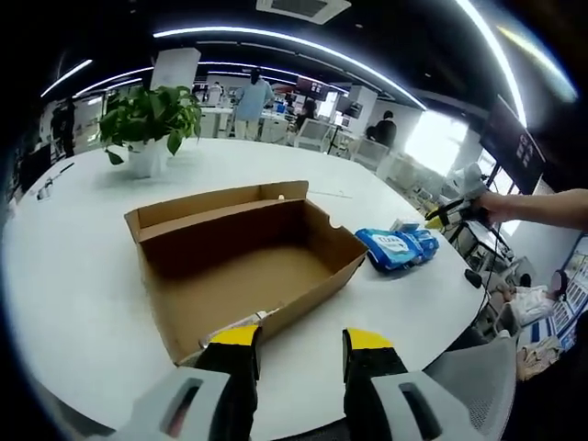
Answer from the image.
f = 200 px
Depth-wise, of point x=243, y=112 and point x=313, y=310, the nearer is point x=313, y=310.
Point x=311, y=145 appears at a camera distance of 9 feet.
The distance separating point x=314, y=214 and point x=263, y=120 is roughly 9 feet.
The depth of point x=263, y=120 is 8 feet.
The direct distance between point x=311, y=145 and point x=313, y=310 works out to 9 feet.
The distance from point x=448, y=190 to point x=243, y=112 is 14 feet.
